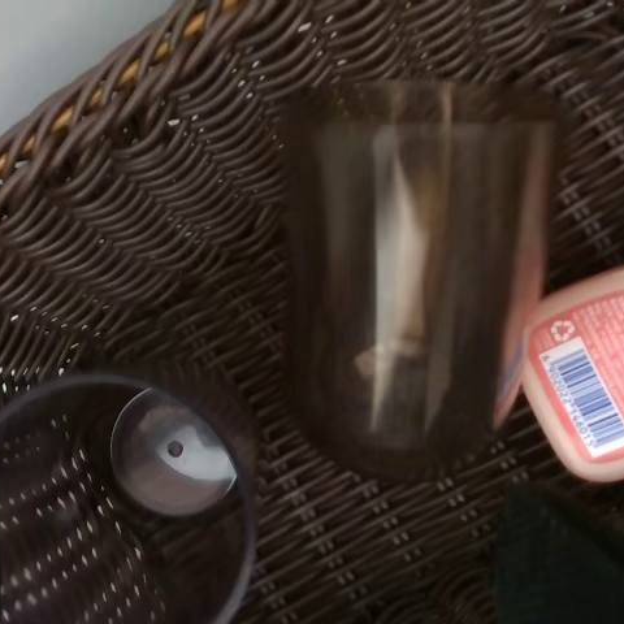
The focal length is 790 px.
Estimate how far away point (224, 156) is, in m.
0.23
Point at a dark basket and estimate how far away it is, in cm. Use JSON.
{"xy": [108, 237], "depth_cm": 24.1}
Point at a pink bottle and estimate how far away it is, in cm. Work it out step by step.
Pixel: (579, 363)
Endpoints: (577, 284), (577, 475)
Span in pixels = 475 - 284 = 191 px
True span ≈ 5.2 cm
Distance = focal length × true span / span in pixels = 790 × 5.2 / 191 = 21.5 cm
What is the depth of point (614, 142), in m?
0.24
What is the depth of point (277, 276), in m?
0.27
